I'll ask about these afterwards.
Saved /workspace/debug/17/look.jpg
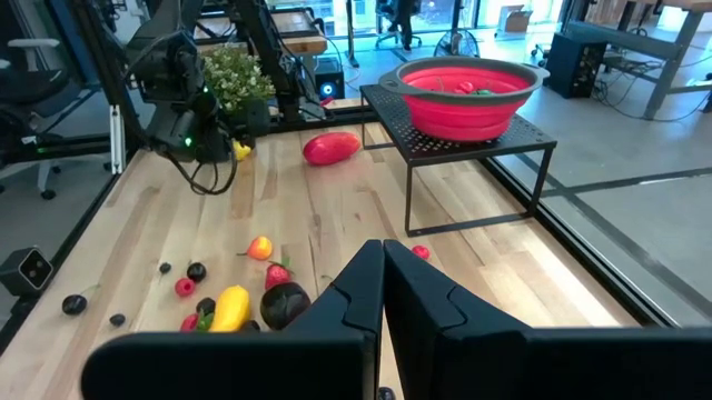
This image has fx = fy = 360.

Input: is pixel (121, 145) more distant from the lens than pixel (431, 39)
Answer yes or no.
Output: No
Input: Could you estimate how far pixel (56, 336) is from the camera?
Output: Around 42.3 centimeters
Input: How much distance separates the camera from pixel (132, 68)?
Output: Around 45.1 centimeters
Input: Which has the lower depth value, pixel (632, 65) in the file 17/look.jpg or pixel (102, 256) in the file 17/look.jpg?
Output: Pixel (102, 256) in the file 17/look.jpg
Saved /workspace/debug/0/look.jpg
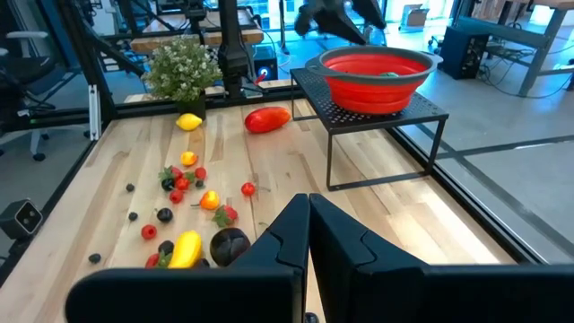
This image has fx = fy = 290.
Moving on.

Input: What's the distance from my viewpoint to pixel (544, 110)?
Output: Around 248.4 centimeters
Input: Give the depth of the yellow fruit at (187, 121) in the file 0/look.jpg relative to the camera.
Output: Around 75.0 centimeters
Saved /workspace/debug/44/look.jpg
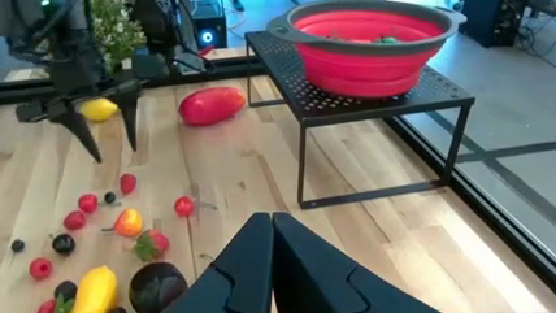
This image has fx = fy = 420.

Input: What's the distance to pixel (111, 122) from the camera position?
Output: Around 74.4 centimeters
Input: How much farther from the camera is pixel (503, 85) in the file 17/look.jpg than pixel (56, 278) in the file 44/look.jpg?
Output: 10.2 centimeters
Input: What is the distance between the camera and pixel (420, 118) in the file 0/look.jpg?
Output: Around 48.9 centimeters
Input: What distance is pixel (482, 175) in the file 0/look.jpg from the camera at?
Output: Around 182.2 centimeters
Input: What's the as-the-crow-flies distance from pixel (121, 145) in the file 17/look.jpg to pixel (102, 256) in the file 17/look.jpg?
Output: Around 32.6 centimeters
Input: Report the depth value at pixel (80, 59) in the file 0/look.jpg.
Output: Around 72.8 centimeters
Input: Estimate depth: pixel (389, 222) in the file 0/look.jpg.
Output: Around 47.8 centimeters
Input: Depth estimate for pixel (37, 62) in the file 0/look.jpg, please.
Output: Around 239.3 centimeters
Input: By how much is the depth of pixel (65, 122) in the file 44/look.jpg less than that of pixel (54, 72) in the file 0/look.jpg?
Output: 219.5 centimeters
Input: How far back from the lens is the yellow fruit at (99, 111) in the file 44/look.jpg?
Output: Around 72.9 centimeters
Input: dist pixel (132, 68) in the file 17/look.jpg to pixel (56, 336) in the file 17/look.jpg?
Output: Around 33.6 centimeters
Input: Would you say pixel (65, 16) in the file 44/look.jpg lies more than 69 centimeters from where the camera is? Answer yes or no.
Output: No
